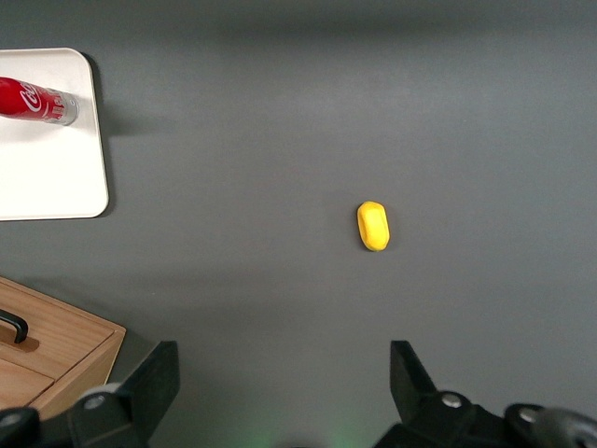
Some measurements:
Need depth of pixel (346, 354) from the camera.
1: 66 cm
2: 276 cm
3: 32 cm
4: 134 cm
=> 1
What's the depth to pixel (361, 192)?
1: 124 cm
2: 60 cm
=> 2
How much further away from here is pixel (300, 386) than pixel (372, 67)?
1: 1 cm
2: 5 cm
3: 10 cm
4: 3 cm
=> 3
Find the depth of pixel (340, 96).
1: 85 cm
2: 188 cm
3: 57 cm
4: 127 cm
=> 3
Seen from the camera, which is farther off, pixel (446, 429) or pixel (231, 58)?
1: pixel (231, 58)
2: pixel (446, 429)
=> 1
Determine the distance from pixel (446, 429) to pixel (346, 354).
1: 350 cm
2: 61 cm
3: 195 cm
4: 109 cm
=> 2
